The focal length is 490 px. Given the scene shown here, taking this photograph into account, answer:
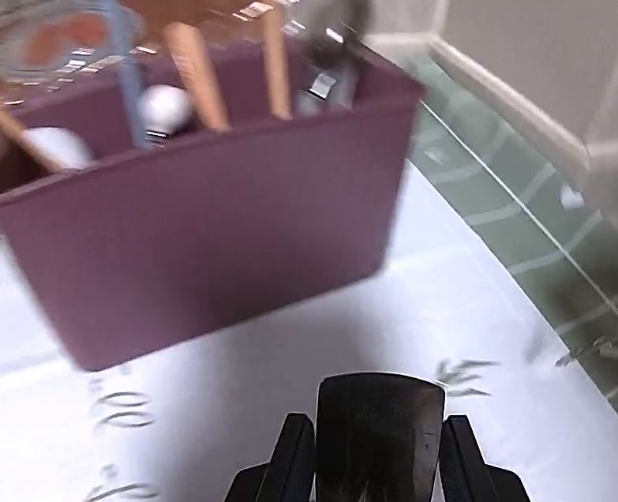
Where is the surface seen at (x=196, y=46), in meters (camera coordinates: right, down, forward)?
(-0.055, -0.097, 0.212)

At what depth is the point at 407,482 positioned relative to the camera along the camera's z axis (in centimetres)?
10.6

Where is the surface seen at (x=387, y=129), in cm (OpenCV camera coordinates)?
(3.2, -5.2, 19.9)

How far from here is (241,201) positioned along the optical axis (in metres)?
0.19

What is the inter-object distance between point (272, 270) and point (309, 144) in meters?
0.07

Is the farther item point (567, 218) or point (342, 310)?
point (567, 218)

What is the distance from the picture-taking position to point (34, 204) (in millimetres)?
150

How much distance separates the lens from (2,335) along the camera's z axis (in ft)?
0.74

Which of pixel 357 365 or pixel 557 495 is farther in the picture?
pixel 357 365

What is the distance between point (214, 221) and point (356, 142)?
0.214 ft

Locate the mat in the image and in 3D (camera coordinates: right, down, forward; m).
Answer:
(530, 351), at (0.114, 0.051, 0.228)

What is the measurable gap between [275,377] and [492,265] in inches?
5.71

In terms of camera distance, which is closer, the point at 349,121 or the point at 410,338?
the point at 349,121

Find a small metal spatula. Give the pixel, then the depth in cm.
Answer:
[379, 450], 11.0 cm

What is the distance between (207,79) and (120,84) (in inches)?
1.65

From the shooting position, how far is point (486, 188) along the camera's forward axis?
325mm

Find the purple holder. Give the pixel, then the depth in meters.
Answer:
(207, 225), 0.190 meters

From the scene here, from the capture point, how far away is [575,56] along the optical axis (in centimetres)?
27.1

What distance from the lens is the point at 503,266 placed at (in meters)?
0.27

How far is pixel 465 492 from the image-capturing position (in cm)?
8.2
